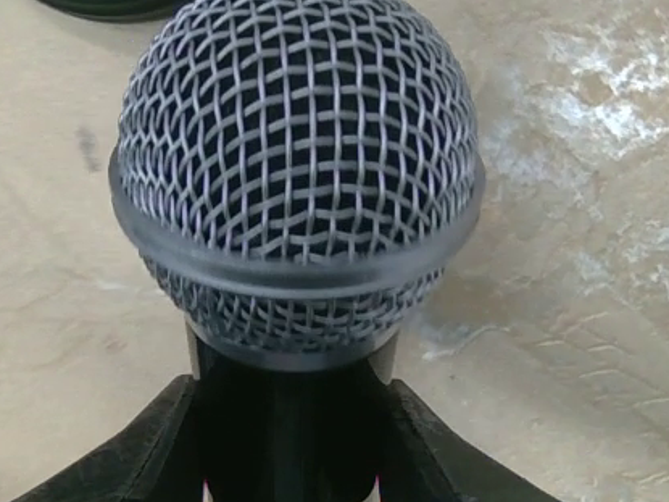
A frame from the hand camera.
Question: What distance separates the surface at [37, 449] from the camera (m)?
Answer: 0.233 meters.

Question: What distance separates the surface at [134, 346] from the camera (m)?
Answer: 0.216 meters.

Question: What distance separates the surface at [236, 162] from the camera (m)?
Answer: 0.096 meters.

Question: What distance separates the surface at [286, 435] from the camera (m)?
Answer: 0.122 meters.

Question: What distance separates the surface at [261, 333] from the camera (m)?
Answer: 0.106 meters.

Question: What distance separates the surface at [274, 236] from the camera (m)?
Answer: 0.096 meters.

